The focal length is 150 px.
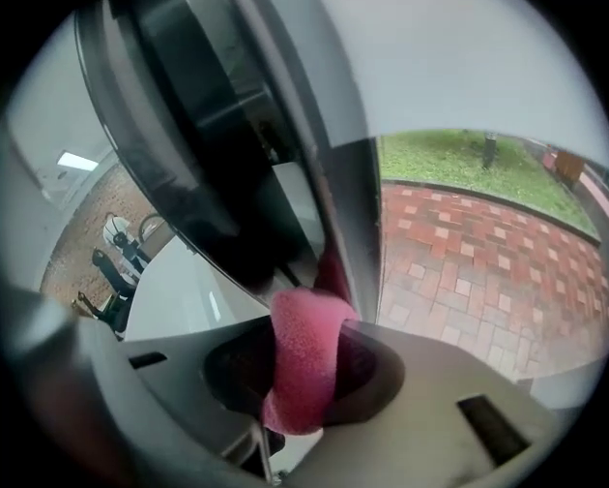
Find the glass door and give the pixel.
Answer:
[350, 215]

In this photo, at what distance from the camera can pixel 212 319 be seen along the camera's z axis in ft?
2.838

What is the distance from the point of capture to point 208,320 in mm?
863

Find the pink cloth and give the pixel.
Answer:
[304,358]

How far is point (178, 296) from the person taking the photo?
3.361 ft

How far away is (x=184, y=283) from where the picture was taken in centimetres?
110.8
